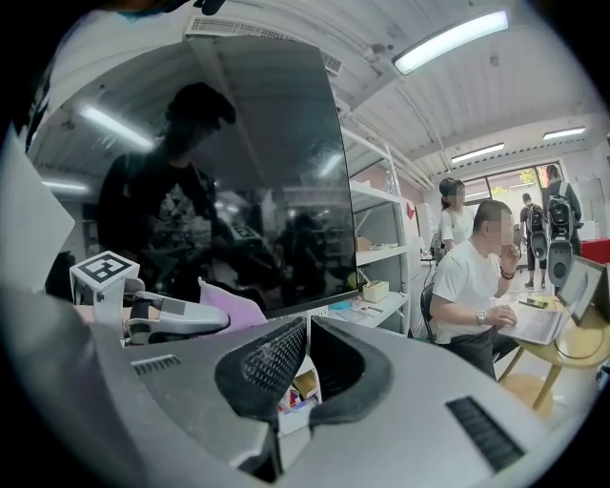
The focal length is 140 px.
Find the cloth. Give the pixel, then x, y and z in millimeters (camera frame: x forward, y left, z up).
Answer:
(233, 308), at (160, 93, -80)

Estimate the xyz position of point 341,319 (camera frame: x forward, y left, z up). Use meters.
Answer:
(0.942, -0.239, -0.535)

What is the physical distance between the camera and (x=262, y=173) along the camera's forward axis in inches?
7.96

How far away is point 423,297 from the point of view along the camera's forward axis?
74.0cm

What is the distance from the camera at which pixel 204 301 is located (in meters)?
0.160

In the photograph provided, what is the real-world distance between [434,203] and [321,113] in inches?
206.12

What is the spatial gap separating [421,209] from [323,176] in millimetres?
4406

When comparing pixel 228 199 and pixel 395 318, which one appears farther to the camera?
pixel 395 318

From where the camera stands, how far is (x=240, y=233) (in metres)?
0.193

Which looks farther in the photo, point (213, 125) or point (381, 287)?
point (381, 287)

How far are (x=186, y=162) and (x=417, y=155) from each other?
386.2cm

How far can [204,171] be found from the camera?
172 millimetres

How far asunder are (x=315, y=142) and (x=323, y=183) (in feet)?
0.272

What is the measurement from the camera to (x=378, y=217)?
1.475m

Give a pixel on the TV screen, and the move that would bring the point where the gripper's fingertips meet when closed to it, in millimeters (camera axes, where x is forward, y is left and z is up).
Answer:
(258, 192), offset (95, 67, 132)

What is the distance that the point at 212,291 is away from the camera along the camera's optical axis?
165 mm

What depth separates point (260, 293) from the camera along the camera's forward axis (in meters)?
0.202

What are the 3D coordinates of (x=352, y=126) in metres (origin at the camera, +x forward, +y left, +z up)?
(1.633, -0.619, 1.665)
